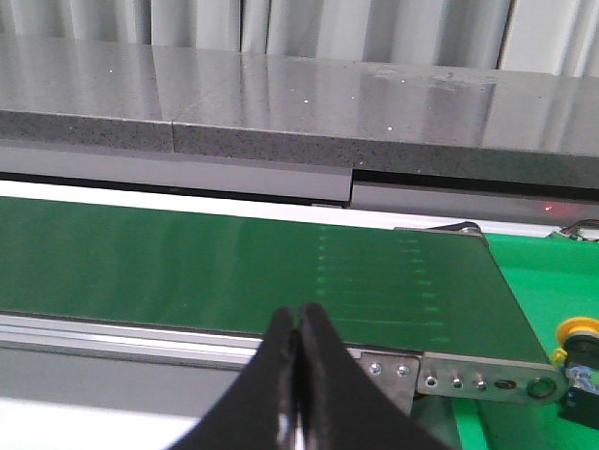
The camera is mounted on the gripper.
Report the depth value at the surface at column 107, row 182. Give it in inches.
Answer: About 24.0 inches.
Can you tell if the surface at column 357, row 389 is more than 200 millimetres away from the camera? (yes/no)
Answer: No
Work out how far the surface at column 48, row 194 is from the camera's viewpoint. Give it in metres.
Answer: 0.580 metres from the camera.
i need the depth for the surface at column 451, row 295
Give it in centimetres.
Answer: It's about 32.9 centimetres away.
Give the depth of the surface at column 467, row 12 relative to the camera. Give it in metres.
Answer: Its depth is about 1.034 metres.
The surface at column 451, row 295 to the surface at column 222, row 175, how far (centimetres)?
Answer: 34.6 centimetres or so.
